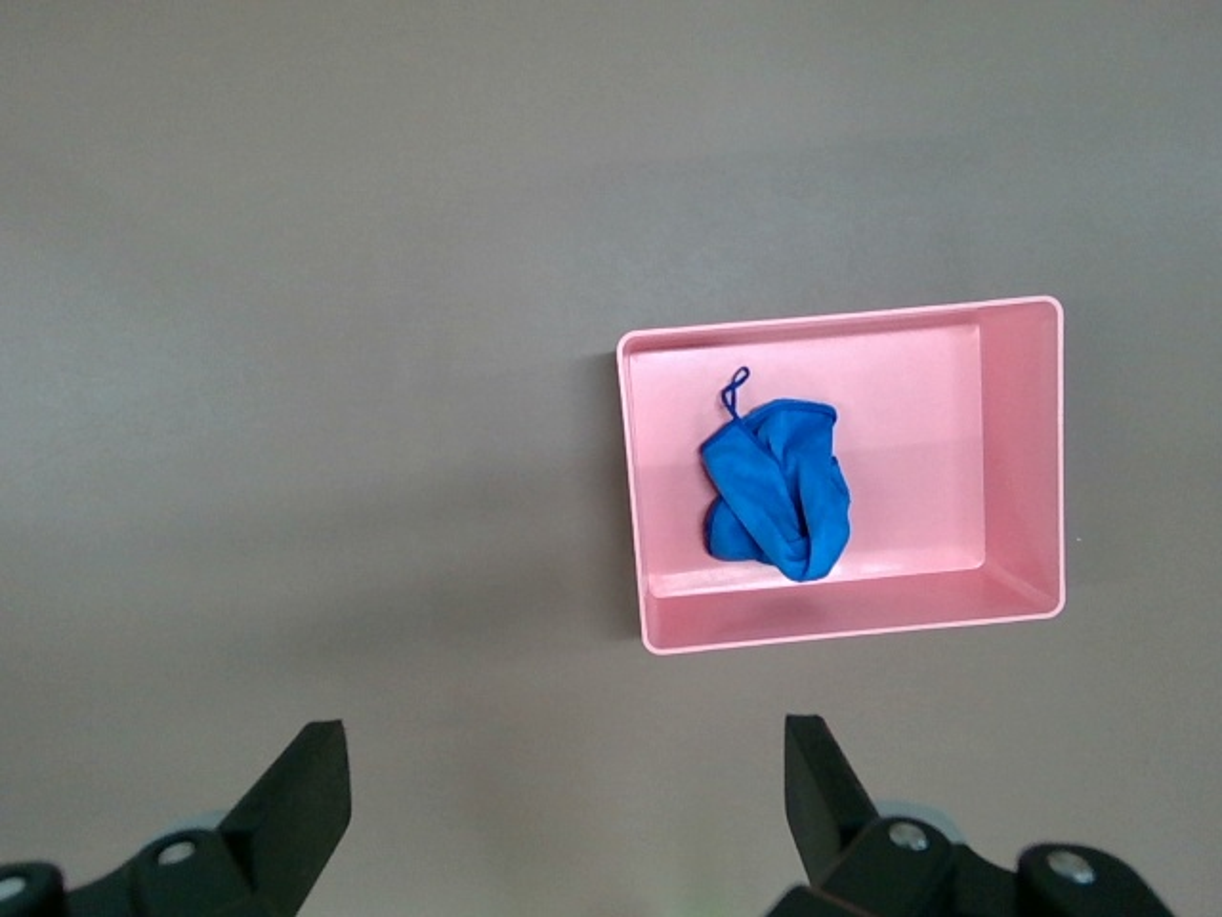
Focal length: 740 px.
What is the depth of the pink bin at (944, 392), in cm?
56.9
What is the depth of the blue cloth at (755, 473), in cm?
60.5
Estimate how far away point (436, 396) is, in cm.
62.2
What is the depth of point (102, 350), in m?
0.615
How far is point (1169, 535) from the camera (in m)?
0.642
